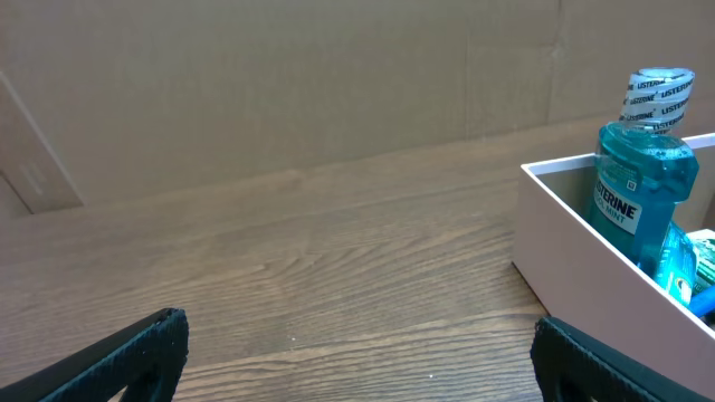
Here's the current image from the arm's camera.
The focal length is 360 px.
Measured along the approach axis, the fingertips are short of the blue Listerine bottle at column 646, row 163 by 14.1 cm.
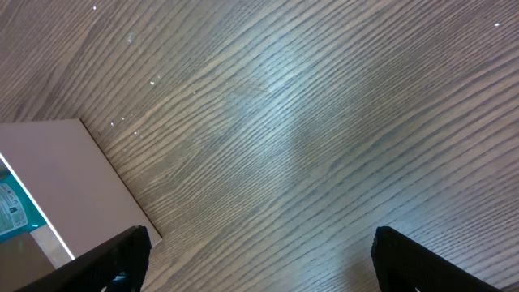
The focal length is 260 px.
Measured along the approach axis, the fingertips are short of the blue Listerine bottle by 17.2 cm.
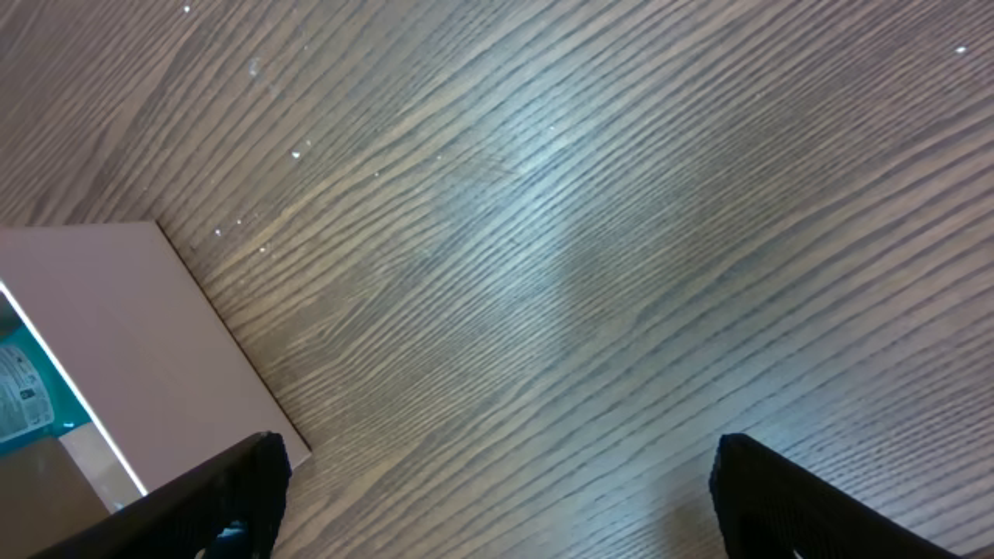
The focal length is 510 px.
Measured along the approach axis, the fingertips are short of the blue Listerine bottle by 17.4 cm.
